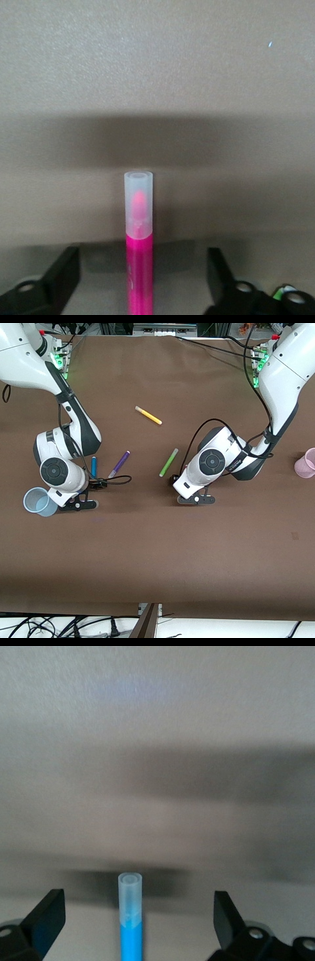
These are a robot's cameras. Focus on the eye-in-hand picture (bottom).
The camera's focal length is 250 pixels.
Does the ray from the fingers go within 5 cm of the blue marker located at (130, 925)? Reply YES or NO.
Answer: YES
